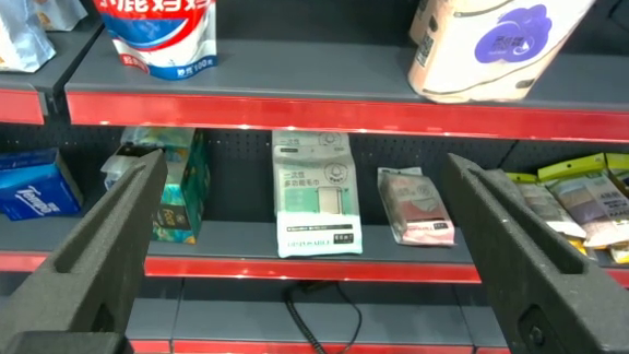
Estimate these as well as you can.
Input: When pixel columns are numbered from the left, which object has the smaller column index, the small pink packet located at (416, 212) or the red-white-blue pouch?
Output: the red-white-blue pouch
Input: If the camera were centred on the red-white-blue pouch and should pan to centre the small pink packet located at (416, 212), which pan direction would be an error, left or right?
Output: left
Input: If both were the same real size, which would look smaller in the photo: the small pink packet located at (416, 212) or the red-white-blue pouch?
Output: the small pink packet
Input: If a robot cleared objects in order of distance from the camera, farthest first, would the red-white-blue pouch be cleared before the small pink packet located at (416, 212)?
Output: no
